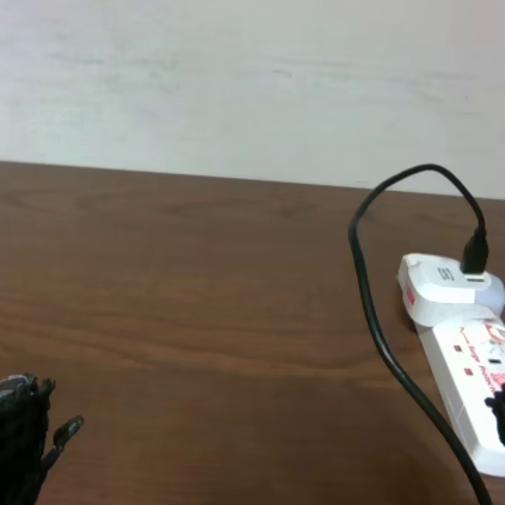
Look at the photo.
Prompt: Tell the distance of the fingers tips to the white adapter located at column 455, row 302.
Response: My estimate: 27 centimeters.

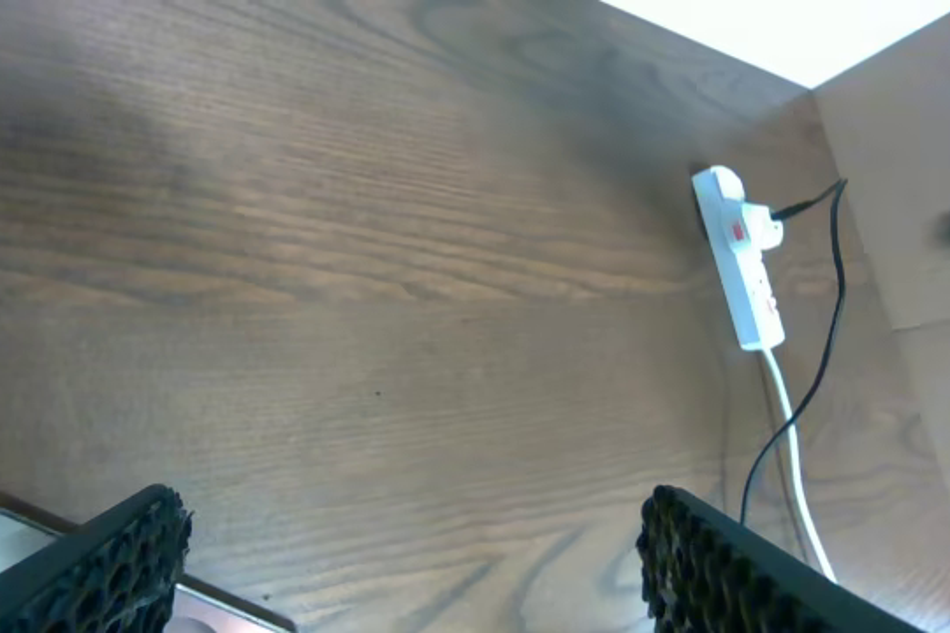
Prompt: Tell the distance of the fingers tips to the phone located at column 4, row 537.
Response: My estimate: 24 centimeters.

